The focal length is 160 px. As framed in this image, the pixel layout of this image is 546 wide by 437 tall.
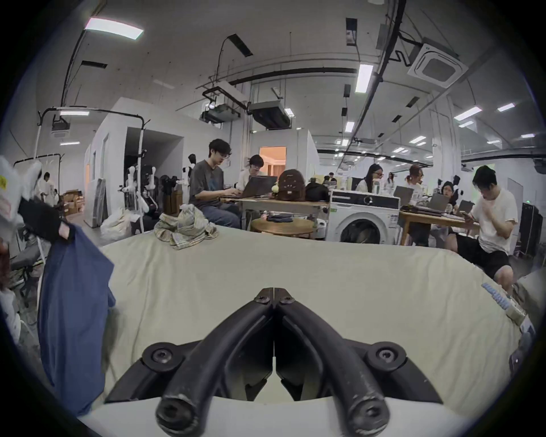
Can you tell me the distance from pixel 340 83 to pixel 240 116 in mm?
4002

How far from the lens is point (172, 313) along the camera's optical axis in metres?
0.288

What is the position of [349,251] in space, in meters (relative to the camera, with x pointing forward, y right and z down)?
(0.730, 0.374, 0.159)

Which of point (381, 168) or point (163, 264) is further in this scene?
point (381, 168)

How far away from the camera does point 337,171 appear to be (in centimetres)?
692.6

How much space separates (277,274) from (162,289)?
366mm

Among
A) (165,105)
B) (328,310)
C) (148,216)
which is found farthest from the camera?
(165,105)

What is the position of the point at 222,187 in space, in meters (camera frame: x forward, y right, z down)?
(1.770, -0.580, -0.351)

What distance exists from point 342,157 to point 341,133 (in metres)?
1.112

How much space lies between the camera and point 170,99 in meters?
4.089

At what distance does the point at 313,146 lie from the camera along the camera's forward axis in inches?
249.52

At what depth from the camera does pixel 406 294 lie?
351 millimetres

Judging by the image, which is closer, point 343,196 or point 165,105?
point 343,196

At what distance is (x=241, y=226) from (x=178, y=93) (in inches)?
252.80

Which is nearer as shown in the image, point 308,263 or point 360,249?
point 308,263

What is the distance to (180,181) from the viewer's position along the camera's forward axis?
3.499 m

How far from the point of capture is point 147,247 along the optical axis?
594mm

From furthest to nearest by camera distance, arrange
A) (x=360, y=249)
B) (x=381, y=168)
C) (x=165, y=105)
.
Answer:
(x=165, y=105), (x=381, y=168), (x=360, y=249)

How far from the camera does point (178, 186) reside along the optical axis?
4236 millimetres

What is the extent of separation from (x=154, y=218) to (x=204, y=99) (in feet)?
15.899

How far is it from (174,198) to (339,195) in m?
4.461

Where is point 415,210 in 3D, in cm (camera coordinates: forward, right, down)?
(99.9, 118.7, -6.6)

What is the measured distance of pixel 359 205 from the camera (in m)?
1.123
